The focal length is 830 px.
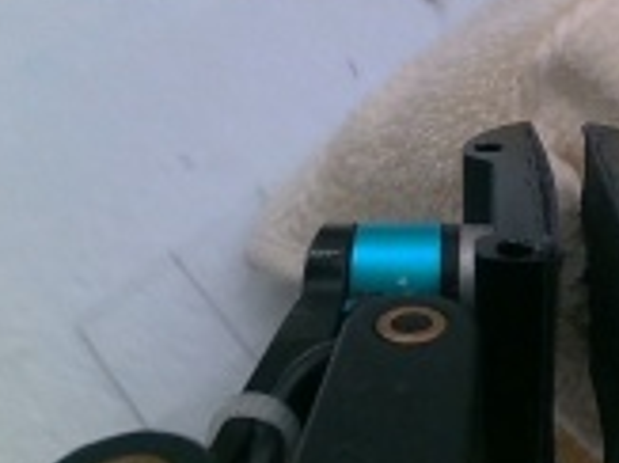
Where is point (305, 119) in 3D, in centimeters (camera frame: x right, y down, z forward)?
(0.0, -2.3, 17.0)

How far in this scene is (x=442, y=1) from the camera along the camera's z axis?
181mm

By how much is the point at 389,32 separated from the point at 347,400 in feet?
0.42

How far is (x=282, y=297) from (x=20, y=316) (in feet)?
0.15

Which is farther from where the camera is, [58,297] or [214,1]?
[214,1]

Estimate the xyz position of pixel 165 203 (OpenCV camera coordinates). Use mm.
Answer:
(-26, -6, 165)

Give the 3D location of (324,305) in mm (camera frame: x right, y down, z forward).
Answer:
(2, 7, 85)

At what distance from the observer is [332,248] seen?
0.09m

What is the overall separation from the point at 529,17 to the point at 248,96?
0.06 metres

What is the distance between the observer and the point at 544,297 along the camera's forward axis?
7.9 cm

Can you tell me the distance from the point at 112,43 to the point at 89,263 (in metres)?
0.05

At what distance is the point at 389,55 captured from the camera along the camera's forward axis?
175mm

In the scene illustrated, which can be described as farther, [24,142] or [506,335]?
[24,142]

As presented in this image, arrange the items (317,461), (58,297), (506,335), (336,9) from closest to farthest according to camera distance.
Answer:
1. (317,461)
2. (506,335)
3. (58,297)
4. (336,9)

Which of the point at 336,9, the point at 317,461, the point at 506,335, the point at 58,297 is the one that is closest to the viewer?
the point at 317,461

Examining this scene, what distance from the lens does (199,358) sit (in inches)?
5.90

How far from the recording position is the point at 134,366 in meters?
0.15

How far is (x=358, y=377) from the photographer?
6.6 centimetres

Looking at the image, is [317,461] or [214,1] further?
[214,1]

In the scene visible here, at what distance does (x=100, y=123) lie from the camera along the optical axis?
175 millimetres

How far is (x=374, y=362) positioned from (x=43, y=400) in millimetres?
97

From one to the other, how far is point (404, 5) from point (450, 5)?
0.034ft

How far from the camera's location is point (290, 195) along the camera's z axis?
160mm
